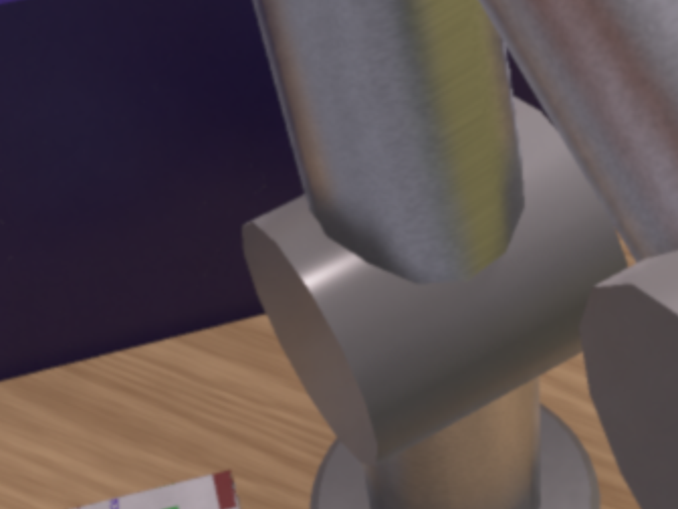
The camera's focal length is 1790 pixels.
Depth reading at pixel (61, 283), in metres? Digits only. 0.770
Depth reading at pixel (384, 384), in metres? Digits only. 0.547
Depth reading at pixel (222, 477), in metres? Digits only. 0.741
